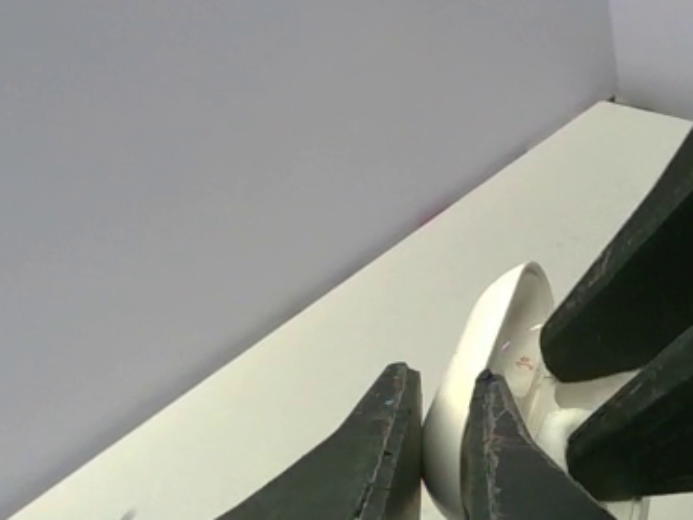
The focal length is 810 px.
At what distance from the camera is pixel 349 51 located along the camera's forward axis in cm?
82.7

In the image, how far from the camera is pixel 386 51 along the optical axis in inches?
33.53

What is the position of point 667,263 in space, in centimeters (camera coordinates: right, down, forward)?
(5.8, 0.1, 14.0)

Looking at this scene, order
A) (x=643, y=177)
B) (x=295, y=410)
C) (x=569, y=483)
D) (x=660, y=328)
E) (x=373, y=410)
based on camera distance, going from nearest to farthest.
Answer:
(x=569, y=483) < (x=373, y=410) < (x=660, y=328) < (x=295, y=410) < (x=643, y=177)

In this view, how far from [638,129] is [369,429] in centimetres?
94.9

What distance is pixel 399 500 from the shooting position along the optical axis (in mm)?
86

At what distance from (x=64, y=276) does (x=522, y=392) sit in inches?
25.60

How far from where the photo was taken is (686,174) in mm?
134

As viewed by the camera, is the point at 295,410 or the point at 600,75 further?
the point at 600,75

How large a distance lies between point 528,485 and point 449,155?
87.8 cm

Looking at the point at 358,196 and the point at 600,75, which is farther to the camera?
the point at 600,75

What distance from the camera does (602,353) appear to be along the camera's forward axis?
152mm

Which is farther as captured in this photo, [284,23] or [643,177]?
[643,177]

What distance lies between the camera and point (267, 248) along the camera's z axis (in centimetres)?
84.8

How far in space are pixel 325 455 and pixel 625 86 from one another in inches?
42.47

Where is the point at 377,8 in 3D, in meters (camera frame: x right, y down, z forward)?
(0.034, -0.253, 0.830)

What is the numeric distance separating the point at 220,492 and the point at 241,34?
40.5 cm

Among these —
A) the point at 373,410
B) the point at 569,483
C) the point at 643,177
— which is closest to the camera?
the point at 569,483

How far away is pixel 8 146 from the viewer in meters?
0.683

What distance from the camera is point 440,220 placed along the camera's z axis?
0.940 m

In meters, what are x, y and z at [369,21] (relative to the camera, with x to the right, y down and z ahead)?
(0.027, -0.239, 0.830)

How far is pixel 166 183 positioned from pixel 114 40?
130 millimetres

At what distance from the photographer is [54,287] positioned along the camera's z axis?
0.740m
